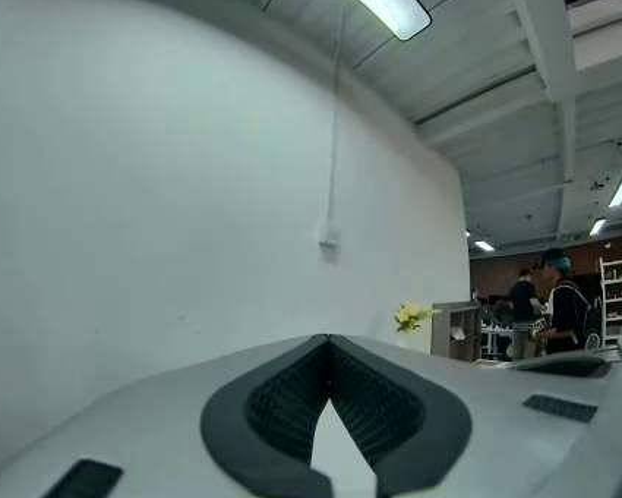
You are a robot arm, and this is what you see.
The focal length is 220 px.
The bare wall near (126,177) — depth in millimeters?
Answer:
549 mm.
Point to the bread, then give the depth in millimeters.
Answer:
No bread in this image.
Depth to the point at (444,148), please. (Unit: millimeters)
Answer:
1940 mm.
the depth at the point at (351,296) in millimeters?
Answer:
1015 mm.
